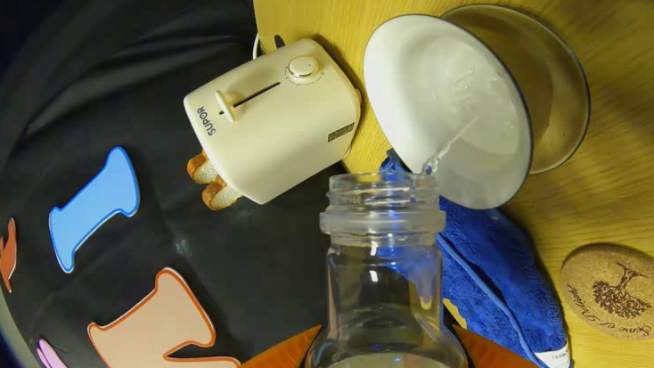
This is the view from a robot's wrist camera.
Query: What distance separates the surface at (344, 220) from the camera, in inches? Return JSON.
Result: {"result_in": 3.5}
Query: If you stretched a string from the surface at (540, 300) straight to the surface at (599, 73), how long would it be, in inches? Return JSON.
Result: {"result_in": 8.4}
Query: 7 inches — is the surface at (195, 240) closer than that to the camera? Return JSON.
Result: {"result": false}
